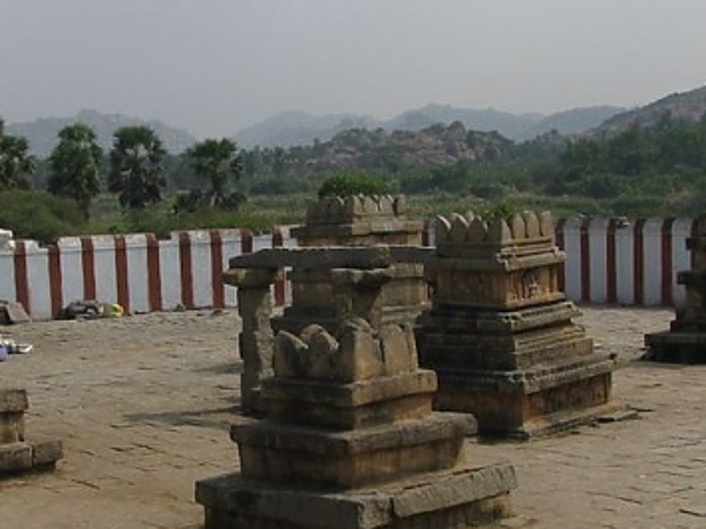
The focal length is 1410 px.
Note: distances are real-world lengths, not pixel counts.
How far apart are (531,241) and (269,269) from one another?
8.49ft

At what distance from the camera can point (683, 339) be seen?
1765 centimetres

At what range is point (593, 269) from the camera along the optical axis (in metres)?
27.1

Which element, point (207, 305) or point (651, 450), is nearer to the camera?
point (651, 450)

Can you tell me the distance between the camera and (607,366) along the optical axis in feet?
44.6

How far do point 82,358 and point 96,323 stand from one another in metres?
5.46

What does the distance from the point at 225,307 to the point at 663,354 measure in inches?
477

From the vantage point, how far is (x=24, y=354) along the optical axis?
2049 cm

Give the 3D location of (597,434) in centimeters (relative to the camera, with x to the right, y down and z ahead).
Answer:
(217, 151, 1261)

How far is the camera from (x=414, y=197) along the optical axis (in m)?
72.6

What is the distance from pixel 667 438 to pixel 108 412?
5.69m

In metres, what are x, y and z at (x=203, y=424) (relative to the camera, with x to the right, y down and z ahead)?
(-1.43, 1.53, 13.45)

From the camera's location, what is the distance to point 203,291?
2835 centimetres

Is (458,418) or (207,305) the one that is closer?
(458,418)

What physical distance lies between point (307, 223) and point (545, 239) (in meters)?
3.26

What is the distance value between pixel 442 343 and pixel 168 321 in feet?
41.7

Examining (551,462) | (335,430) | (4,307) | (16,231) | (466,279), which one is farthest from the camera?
(16,231)

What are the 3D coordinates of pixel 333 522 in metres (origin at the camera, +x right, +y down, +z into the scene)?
(-0.11, 1.46, 7.94)

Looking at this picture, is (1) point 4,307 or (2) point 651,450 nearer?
(2) point 651,450

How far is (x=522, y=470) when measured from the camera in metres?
11.0

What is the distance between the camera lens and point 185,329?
78.7 ft

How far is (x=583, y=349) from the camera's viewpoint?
13.8 metres

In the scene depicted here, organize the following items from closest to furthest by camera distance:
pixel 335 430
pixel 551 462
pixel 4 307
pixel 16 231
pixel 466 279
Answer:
pixel 335 430 < pixel 551 462 < pixel 466 279 < pixel 4 307 < pixel 16 231
